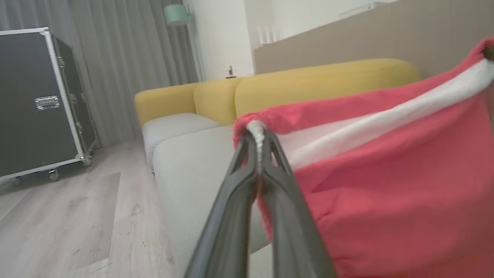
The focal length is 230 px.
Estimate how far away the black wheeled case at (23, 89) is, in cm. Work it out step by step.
Real size ≈ 116.5 cm
Edge pixels: (20, 29), (29, 173)
Apparent size = sqrt((29 - 20)^2 + (173 - 29)^2) = 144 px
Distance = focal length * real size / apparent size = 230 * 116.5 / 144 = 186.1 cm
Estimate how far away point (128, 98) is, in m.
3.101
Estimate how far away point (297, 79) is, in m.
1.033
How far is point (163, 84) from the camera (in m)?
3.299
